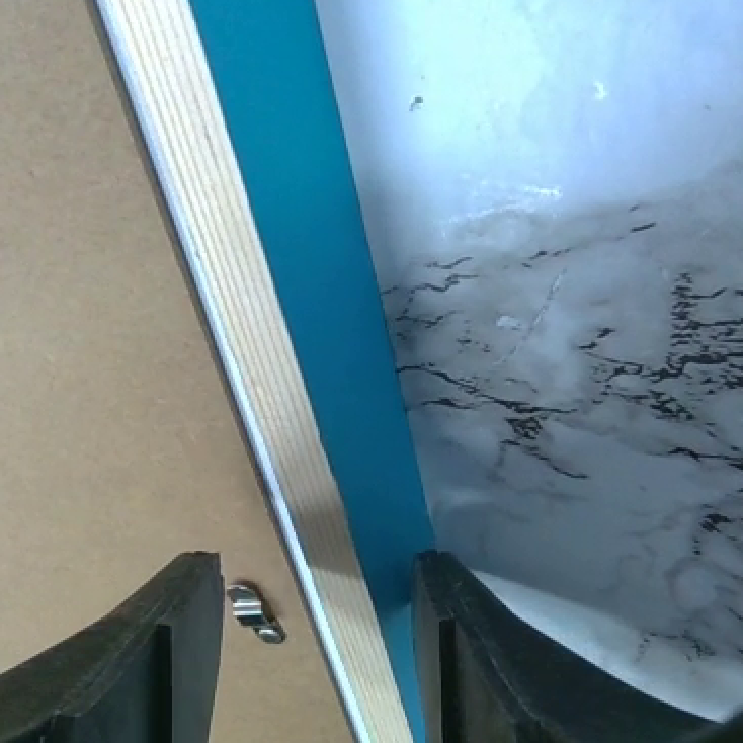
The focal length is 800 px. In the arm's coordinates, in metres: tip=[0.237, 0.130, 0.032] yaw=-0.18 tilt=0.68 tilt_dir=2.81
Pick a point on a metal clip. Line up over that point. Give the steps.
Metal clip: at (252, 612)
Going straight down, the gripper lands at: (317, 569)
Error right in the picture: about -0.019 m
Error up in the picture: about -0.030 m
Picture right, in the arm's axes = (cos(yaw), sin(yaw)) = (cos(-0.18), sin(-0.18)) = (0.984, -0.179)
Picture up, in the arm's axes = (-sin(yaw), cos(yaw)) = (0.179, 0.984)
Move = error right * picture right + error up * picture up = -0.019 * (0.984, -0.179) + (-0.030) * (0.179, 0.984) = (-0.024, -0.026) m
Goal = tip + move = (0.237, 0.130) + (-0.024, -0.026) = (0.213, 0.104) m
Distance to move = sqrt((-0.024)^2 + (-0.026)^2) = 0.035 m
Lined up to begin with (within 0.02 m)? 0.035 >= 0.02, so no
